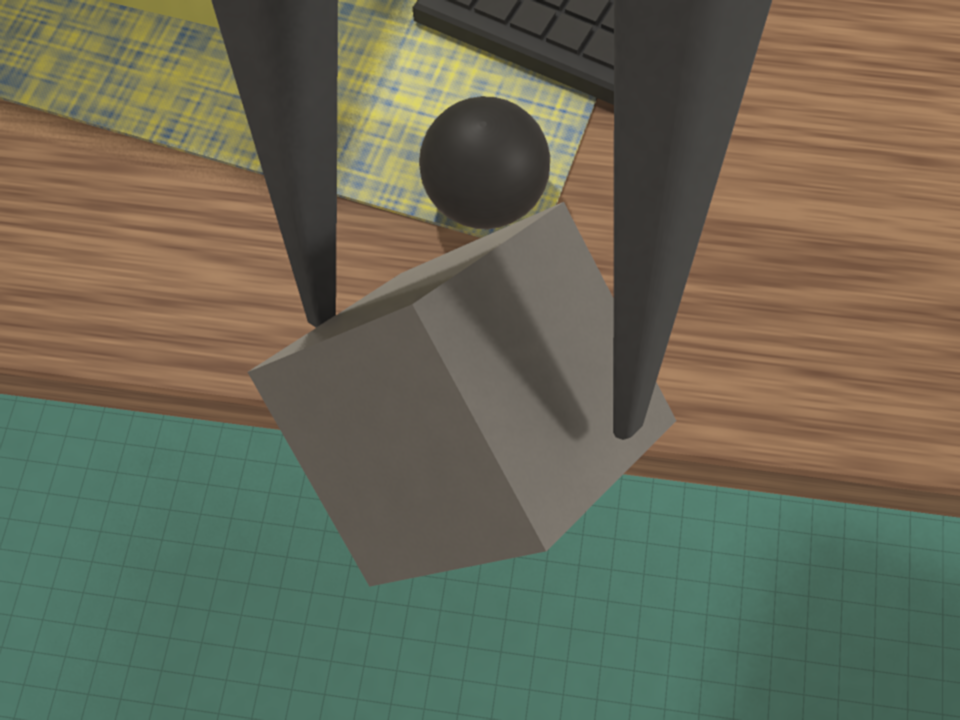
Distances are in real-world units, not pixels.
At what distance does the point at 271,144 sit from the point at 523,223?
5.1 centimetres

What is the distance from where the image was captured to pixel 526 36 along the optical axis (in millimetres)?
641

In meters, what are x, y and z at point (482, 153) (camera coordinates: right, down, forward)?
(0.001, -0.085, 0.565)

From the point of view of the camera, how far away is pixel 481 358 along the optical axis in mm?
246

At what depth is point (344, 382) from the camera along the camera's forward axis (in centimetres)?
25.6

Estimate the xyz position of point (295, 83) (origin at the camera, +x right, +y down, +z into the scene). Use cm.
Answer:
(-3.5, -5.2, 25.8)

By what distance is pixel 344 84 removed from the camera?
0.649m

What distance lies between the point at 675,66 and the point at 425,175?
386 mm

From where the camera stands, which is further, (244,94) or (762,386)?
(762,386)

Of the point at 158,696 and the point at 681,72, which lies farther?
the point at 158,696

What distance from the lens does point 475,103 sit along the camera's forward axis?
57.7cm

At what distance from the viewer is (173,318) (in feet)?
1.966

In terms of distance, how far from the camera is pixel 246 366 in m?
0.588

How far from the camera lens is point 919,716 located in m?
1.259

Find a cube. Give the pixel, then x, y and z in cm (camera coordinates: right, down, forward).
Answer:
(462, 404), at (-0.3, 0.8, 24.1)

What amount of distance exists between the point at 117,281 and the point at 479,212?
165mm

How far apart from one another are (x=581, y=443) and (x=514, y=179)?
0.324 meters

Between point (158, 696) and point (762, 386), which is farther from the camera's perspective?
point (158, 696)
